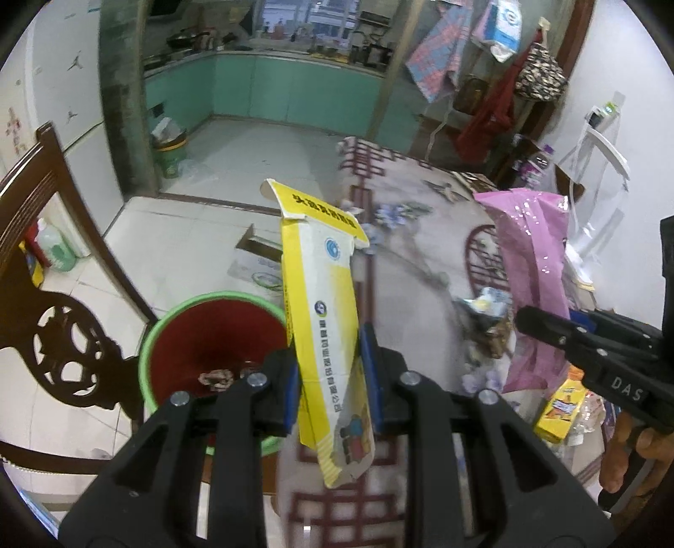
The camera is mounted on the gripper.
1. Need to know if the red bin @ 211,337 is further from the camera than the yellow carton @ 324,321. (Y/N)
Y
2. How far is it from the red bin @ 211,337 over to the spot at 325,318?
401 millimetres
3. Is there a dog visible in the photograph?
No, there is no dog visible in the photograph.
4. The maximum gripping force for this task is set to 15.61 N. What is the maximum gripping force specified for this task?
The maximum gripping force is 15.61 N.
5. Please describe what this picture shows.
The picture shows a black gripper holding a yellow and white package above a patterned table covering, with a carved wooden chair and a green-rimmed red container to the left, a second gripper holding a pink package to the right, and a kitchen in the background.
6. how far away is the spot at 332,53 from the camera in this shot
1961 millimetres
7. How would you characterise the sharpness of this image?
The image is somewhat soft, with noticeable blur in parts of the scene.
